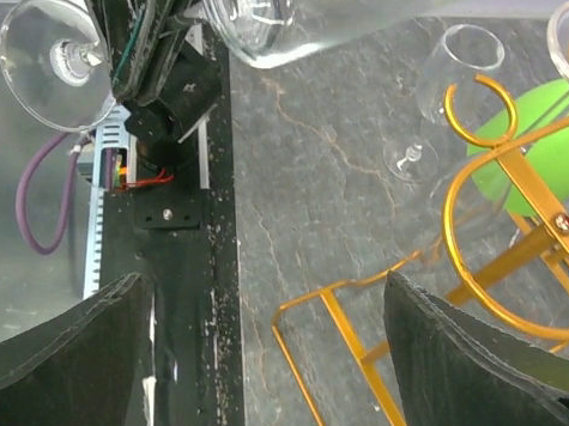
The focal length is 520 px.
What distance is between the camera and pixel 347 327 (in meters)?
0.47

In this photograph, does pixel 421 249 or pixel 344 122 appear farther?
pixel 344 122

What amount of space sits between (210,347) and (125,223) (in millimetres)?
162

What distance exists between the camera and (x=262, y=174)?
0.60m

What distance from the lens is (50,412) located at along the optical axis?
83 mm

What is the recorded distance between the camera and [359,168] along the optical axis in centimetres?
62.3

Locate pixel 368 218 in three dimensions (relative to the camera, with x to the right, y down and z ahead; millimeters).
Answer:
(94, 7, 590)

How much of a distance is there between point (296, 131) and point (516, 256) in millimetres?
431

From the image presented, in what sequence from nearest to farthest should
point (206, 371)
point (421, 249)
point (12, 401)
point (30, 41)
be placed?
1. point (12, 401)
2. point (30, 41)
3. point (206, 371)
4. point (421, 249)

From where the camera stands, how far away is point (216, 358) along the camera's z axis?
492 millimetres

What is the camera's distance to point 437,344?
0.336 feet

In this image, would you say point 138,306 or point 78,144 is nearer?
point 138,306

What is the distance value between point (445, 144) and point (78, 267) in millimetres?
456

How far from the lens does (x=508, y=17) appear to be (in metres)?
0.80

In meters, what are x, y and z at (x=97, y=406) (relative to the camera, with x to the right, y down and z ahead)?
(-0.039, 0.041, 0.106)

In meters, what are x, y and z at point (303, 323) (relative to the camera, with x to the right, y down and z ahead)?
(0.019, 0.112, 0.520)

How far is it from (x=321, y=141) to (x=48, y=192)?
1.047 ft

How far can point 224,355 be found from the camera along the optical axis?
49.4 cm

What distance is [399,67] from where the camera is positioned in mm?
715

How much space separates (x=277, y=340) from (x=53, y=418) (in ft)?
1.43

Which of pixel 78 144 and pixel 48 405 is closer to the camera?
pixel 48 405

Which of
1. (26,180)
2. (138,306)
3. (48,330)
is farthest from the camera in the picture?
(26,180)

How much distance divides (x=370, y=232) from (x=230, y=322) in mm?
186
